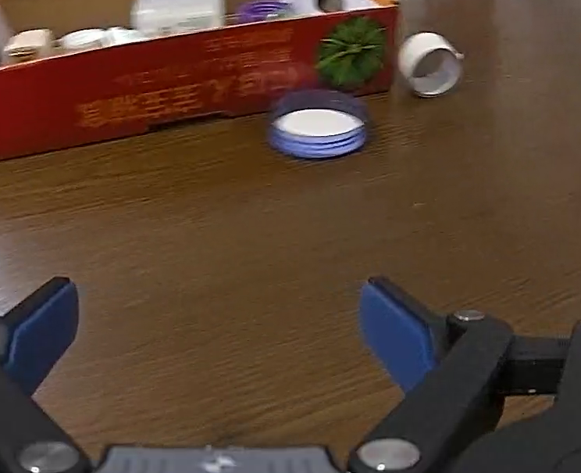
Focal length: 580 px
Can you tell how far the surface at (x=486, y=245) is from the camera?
29.3 cm or so.
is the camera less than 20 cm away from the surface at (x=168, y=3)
no
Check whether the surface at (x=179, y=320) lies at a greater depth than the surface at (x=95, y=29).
no
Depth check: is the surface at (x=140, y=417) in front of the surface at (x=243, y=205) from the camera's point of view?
yes
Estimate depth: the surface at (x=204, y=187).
That's 33.7 cm.
